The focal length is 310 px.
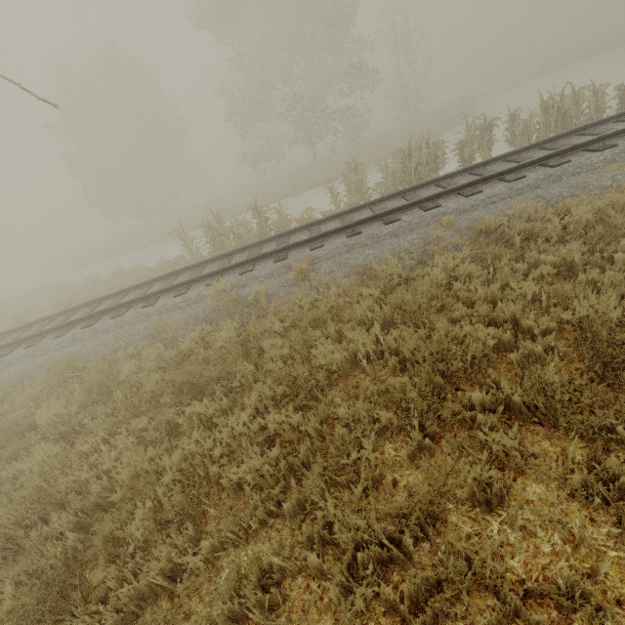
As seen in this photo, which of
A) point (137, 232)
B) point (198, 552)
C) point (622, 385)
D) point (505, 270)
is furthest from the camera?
point (137, 232)

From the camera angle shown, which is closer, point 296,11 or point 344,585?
point 344,585

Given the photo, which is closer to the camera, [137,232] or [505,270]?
[505,270]

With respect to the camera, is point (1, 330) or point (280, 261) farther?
point (1, 330)

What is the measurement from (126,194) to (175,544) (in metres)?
33.1

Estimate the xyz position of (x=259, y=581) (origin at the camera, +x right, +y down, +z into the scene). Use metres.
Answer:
(-0.45, 2.29, 2.66)

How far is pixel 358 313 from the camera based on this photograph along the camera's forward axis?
506cm

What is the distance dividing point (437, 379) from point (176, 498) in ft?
10.4

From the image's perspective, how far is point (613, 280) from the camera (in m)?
4.12

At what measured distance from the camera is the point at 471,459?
313 cm

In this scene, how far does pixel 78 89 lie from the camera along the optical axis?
25234mm

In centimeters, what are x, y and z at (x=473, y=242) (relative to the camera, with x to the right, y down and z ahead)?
(321, -139, 624)

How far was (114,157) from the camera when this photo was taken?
2977 centimetres

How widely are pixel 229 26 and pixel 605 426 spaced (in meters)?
32.0

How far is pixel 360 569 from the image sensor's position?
2.53 m

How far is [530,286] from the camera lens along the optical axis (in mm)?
4410

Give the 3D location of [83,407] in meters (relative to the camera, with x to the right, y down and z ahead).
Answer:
(-4.47, 1.86, 6.10)

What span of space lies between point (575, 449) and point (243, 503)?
3.41 metres

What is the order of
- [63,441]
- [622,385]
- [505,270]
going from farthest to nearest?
1. [63,441]
2. [505,270]
3. [622,385]

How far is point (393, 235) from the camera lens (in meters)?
7.37
